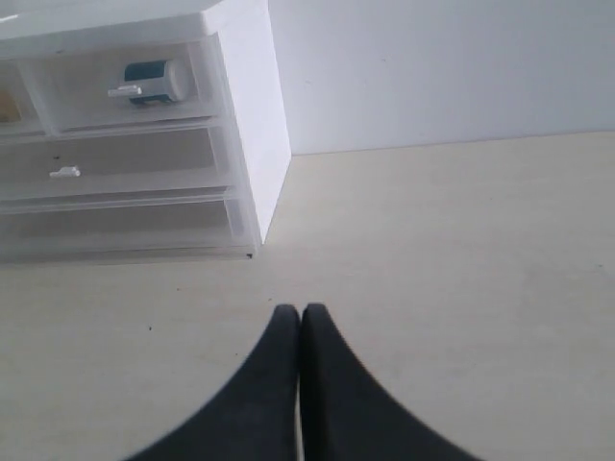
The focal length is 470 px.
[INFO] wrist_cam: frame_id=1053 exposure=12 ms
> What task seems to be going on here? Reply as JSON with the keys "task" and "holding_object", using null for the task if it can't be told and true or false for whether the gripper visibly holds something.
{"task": null, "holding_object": false}
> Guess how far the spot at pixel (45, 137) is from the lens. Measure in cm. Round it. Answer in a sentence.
It's roughly 46 centimeters from the lens.
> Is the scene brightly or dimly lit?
The scene is brightly lit.
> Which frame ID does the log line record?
The log line records frame ID 1053.
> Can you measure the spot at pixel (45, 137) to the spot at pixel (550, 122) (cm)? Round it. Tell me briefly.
Roughly 61 centimeters in a straight line.
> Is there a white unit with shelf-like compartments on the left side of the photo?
Yes, there is.
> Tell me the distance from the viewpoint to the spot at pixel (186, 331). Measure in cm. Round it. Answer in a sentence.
I'd estimate 41 centimeters.
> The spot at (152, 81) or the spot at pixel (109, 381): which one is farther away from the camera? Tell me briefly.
the spot at (152, 81)
